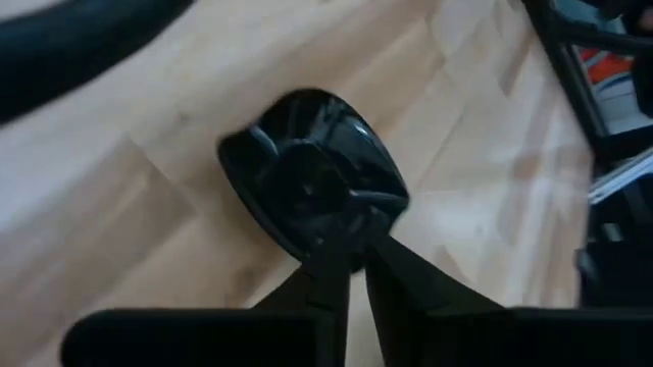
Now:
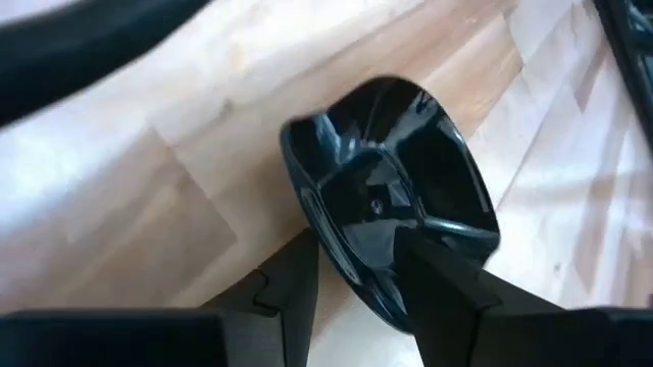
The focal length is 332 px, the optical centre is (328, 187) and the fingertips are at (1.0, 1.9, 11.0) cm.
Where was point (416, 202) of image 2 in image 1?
[342, 181]
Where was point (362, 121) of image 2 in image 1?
[283, 127]
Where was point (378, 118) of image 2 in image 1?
[297, 122]
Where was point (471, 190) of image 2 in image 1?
[384, 166]
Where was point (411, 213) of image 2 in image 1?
[340, 190]
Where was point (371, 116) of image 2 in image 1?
[291, 121]
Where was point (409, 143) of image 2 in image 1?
[327, 135]
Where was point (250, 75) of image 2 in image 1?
[197, 93]
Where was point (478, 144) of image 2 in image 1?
[400, 131]
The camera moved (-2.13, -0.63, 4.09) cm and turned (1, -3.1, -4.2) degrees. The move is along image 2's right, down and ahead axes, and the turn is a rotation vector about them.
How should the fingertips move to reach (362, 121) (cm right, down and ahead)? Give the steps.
In image 1: (283, 127)
Lens distortion: small
With the camera's turn undone = (283, 127) rotated by (-1, 3.1, 4.2) degrees = (306, 131)
Disparity in x = 306 - 362 = -56 px
Pixels from centre = 306 - 328 = -22 px
Depth = (focal length * move right - pixels from centre * move ahead) / disparity = (332 * (-2.13) - (-22) * 4.09) / (-56) = (-707.16 - (-89.98)) / (-56) = -617.18 / (-56) = 11.0 cm
Right of the camera = (x - centre x) * depth / focal length = (362 - 328) * 11.0 / 332 = 1.1 cm
Down from the camera = (y - centre y) * depth / focal length = (121 - 187) * 11.0 / 332 = -2.2 cm
Offset = (right, down, depth) - fingertips = (1.1, -2.2, 11.0) - (1.0, 1.9, 11.0) = (0.1, -4.1, 0.0) cm
Between the fingers? no
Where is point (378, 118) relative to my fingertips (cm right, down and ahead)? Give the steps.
In image 1: (297, 122)
Lens distortion: small
With the camera's turn undone = (297, 122) rotated by (-1, 3.1, 4.2) degrees = (320, 127)
Disparity in x = 320 - 378 = -58 px
Pixels from centre = 320 - 328 = -8 px
Depth = (focal length * move right - pixels from centre * move ahead) / disparity = (332 * (-2.13) - (-8) * 4.09) / (-58) = (-707.16 - (-32.72)) / (-58) = -674.44 / (-58) = 11.6 cm
Right of the camera = (x - centre x) * depth / focal length = (378 - 328) * 11.6 / 332 = 1.7 cm
Down from the camera = (y - centre y) * depth / focal length = (118 - 187) * 11.6 / 332 = -2.4 cm
Offset = (right, down, depth) - fingertips = (1.7, -2.4, 11.6) - (1.0, 1.9, 11.0) = (0.7, -4.3, 0.6) cm
Between the fingers? no
